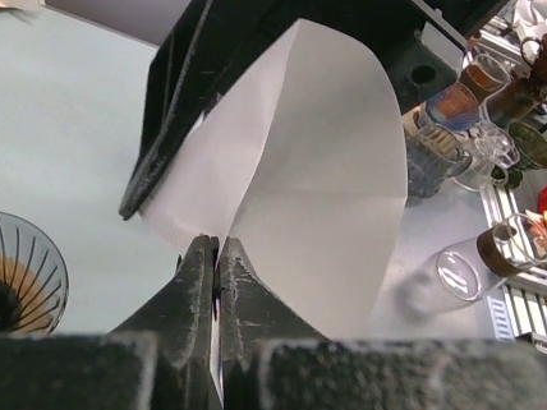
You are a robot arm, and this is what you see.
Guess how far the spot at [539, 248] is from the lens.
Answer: 75.0 cm
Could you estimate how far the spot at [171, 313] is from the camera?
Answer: 8.8 cm
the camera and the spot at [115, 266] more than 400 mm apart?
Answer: yes
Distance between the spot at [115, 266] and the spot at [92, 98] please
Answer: 25.2 cm
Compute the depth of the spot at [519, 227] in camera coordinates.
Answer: 75.4 cm
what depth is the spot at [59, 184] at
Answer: 57.9 cm
